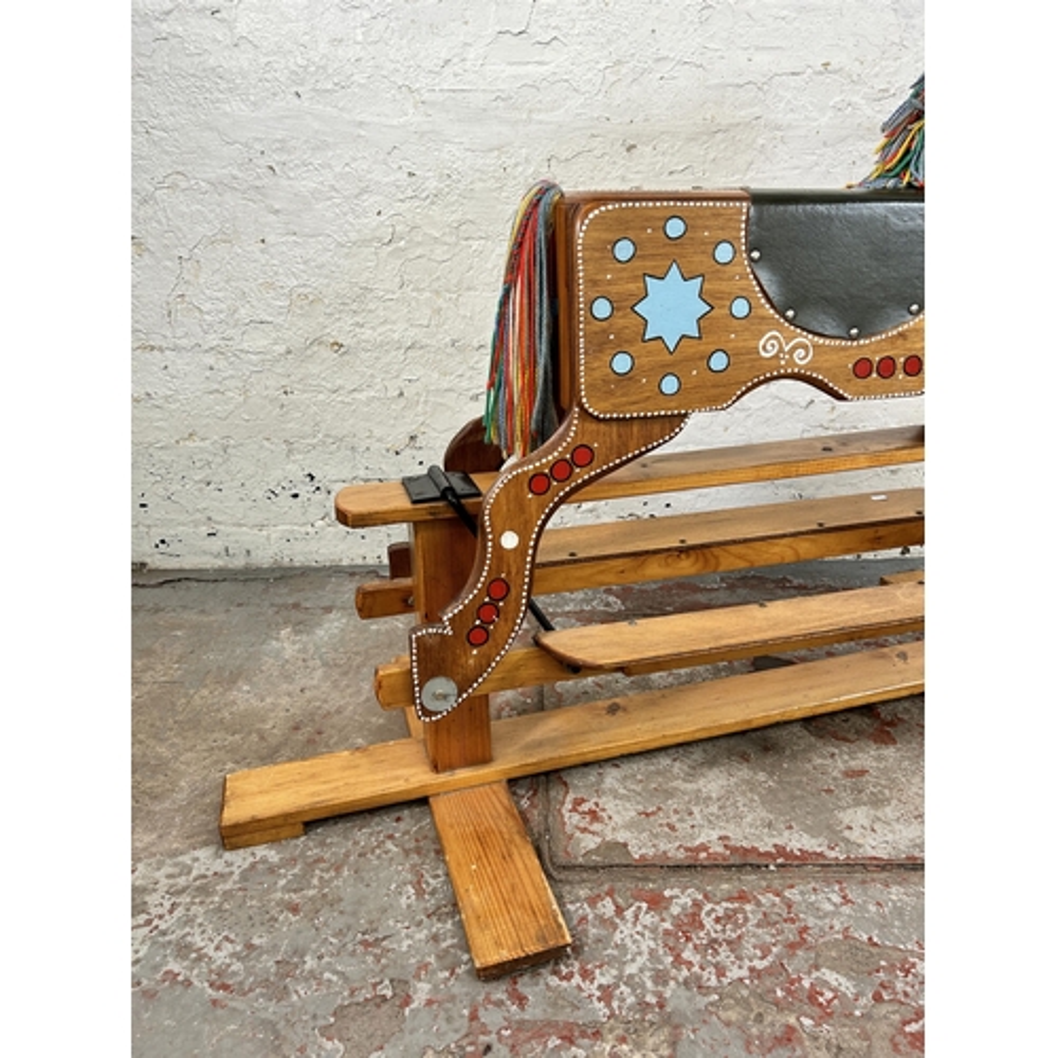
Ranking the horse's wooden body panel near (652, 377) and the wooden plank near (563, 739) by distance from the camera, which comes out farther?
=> The wooden plank.
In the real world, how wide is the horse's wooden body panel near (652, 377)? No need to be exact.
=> Roughly 0.18 m.
